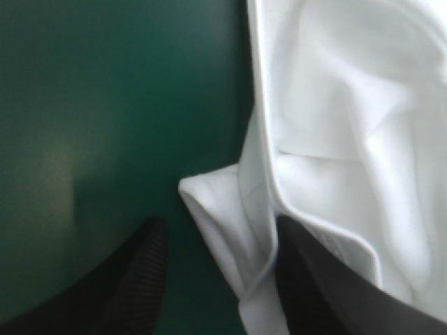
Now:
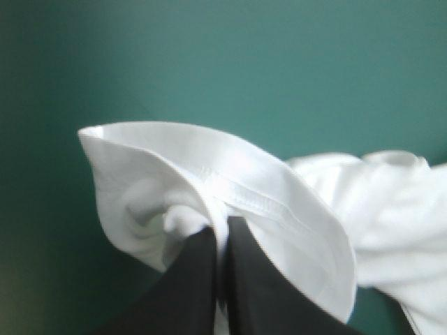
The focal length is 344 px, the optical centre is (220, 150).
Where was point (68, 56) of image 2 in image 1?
out of view
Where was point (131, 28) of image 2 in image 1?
out of view
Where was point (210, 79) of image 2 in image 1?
out of view
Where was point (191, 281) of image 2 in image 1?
on the gripper
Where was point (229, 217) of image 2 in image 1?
moved
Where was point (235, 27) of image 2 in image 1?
out of view
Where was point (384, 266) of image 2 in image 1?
out of view
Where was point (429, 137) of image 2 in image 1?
out of view
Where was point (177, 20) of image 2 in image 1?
out of view
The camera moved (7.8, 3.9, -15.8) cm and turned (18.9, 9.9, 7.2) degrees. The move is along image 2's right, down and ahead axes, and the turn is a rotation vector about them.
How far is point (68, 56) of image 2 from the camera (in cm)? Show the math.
In image 1: out of view, so can't triangulate
Estimated depth ~ 27.2 cm
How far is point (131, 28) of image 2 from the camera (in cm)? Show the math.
In image 1: out of view, so can't triangulate
Estimated depth ~ 28.6 cm
